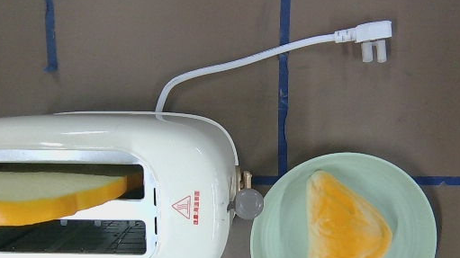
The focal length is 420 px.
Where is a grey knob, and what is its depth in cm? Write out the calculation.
Pixel: (248, 202)
Endpoints: (233, 203), (263, 203)
Size in pixels = 263 - 233 = 30 px
Real size ≈ 2.3 cm
Distance = focal length × real size / size in pixels = 420 × 2.3 / 30 = 32.2 cm
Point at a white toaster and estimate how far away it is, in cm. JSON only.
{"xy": [158, 236], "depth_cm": 30.4}
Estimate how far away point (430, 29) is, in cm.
42.5
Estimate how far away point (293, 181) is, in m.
0.441
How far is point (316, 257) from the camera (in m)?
0.429
